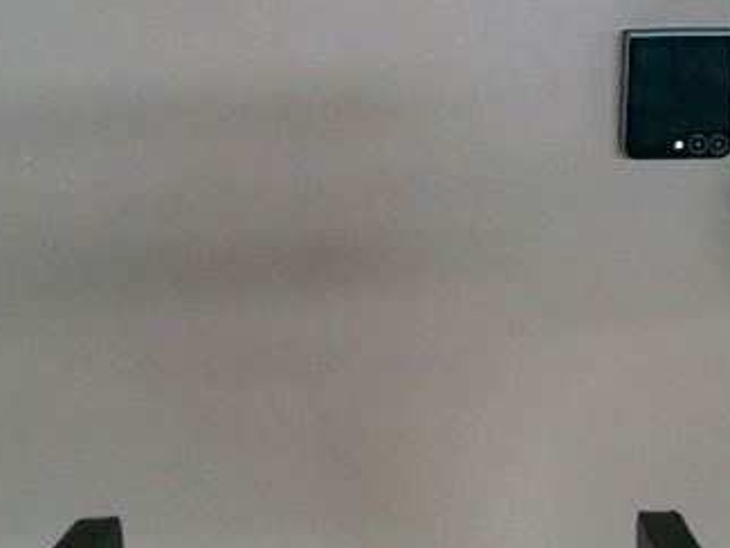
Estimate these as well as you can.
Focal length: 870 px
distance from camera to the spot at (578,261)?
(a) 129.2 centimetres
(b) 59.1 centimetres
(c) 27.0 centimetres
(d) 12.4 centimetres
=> b
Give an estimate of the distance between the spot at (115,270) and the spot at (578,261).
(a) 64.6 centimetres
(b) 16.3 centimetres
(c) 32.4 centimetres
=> c
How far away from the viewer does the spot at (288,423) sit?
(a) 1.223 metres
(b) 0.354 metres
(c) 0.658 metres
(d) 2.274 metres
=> c
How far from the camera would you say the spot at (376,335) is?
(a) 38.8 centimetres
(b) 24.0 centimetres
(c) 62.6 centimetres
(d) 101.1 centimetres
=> c
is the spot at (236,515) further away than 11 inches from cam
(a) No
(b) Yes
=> b
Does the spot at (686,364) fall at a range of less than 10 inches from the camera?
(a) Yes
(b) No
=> b
